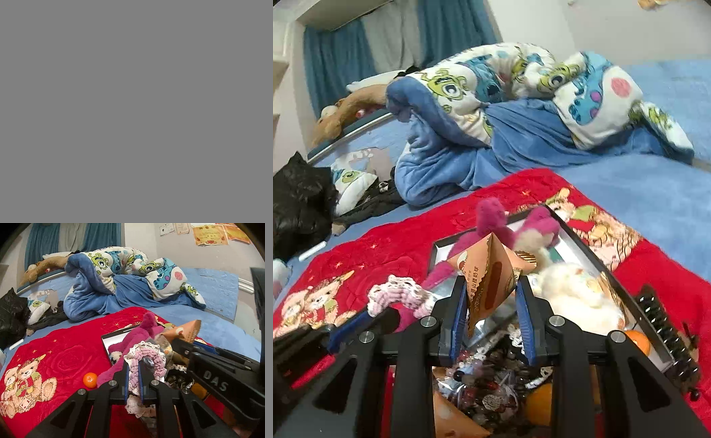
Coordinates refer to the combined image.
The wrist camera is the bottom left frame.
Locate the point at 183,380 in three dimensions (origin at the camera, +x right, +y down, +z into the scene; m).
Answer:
(0.092, 0.080, 0.155)

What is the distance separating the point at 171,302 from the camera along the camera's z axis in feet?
2.58

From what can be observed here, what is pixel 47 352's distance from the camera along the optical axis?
32.0 centimetres

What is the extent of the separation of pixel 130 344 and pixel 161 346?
73mm

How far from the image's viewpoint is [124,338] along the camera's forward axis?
241mm

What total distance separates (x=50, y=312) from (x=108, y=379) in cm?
95.5

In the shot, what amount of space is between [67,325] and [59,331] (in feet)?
0.57

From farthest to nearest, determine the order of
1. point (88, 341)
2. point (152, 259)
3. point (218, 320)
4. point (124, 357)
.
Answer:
point (152, 259) > point (218, 320) > point (88, 341) > point (124, 357)

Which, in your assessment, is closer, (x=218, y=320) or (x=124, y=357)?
(x=124, y=357)

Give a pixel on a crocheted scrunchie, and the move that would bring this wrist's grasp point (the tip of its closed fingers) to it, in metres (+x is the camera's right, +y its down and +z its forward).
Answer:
(145, 355), offset (0.016, -0.012, -0.011)

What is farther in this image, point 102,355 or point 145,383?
point 102,355

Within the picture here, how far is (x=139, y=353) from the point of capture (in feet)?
0.38

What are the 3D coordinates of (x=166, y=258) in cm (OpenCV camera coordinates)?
(30.8, -71.9, 68.5)

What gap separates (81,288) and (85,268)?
14.3cm

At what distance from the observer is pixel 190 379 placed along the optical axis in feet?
0.49

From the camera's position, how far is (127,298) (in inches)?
28.03

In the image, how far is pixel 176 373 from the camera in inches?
6.45

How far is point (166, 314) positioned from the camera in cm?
57.7
